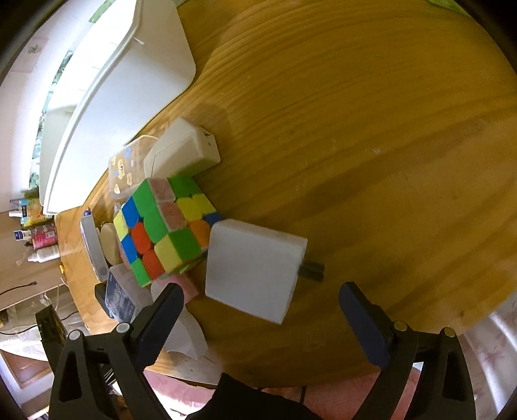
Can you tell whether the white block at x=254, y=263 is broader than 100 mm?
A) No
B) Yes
A
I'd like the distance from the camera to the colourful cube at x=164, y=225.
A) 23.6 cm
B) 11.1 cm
B
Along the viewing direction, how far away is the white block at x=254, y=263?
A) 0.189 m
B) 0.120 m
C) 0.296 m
B
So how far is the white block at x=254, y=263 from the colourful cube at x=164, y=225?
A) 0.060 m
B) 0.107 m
A
